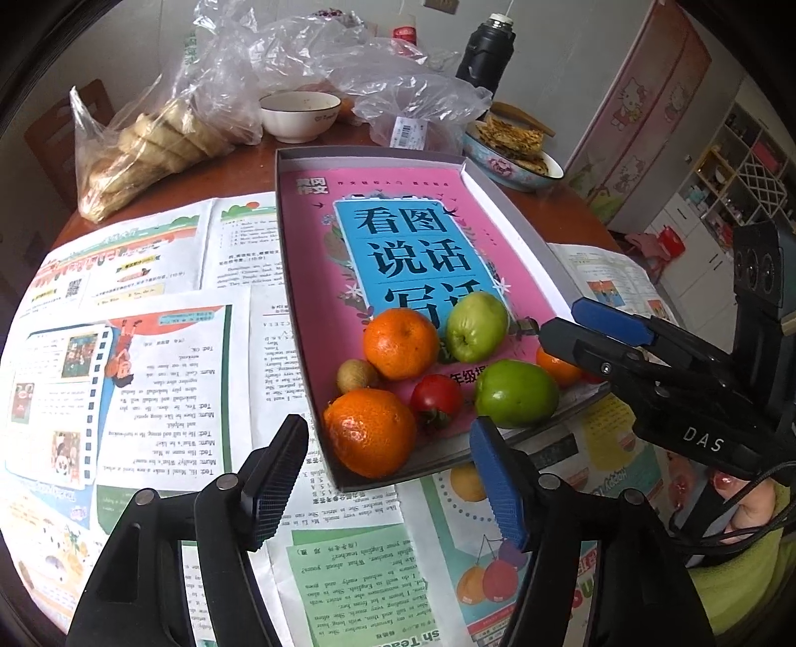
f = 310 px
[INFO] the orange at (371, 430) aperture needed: 0.038 m
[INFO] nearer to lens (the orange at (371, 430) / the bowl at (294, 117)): The orange
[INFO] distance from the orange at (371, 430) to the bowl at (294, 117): 0.360 m
